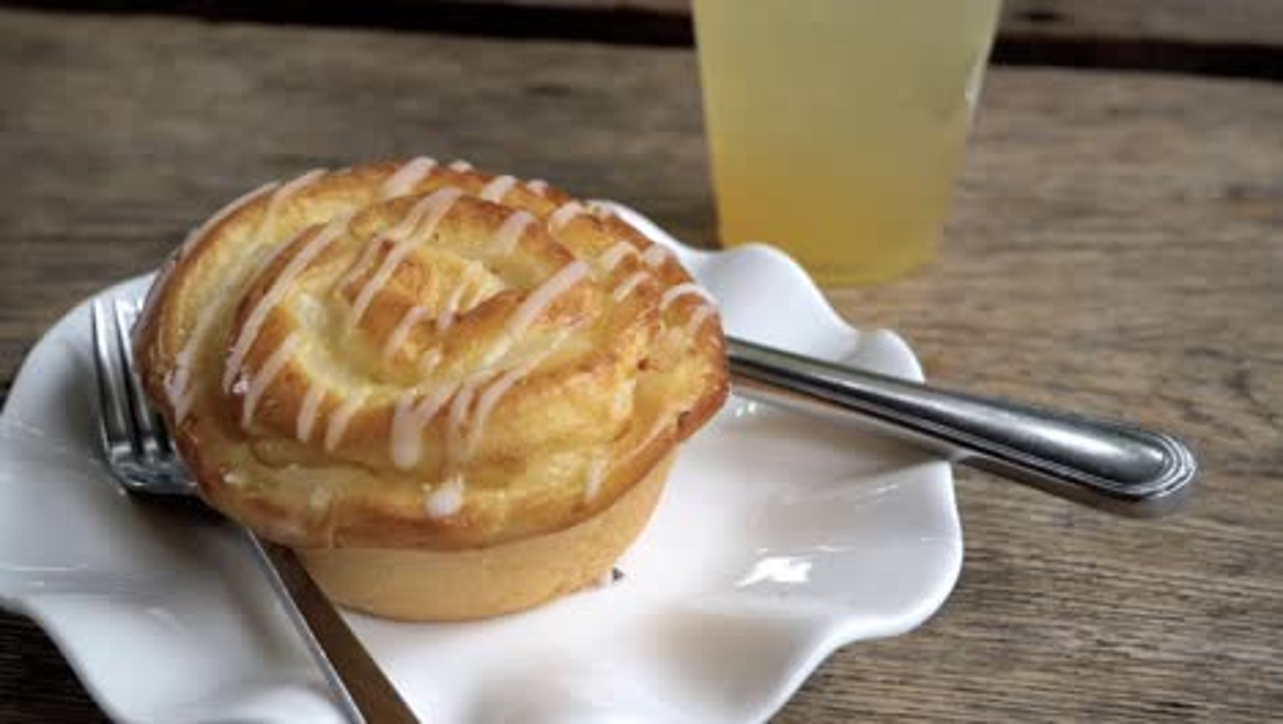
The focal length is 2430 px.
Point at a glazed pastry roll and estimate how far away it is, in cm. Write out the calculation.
Pixel: (431, 379)
Opposite edges: (135, 341), (705, 418)
Span in the image = √((705 − 135)² + (418 − 341)²) = 575 px
True span ≈ 9.5 cm
Distance from the camera = focal length × true span / span in the image = 2430 × 9.5 / 575 = 40.1 cm
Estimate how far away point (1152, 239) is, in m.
0.538
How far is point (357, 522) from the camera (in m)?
0.385
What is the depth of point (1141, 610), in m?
0.428
